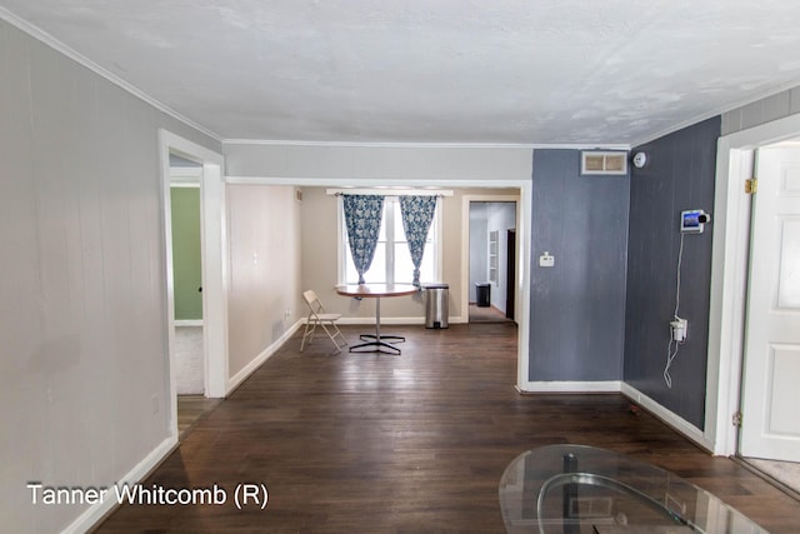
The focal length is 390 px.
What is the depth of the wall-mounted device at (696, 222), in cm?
277.3
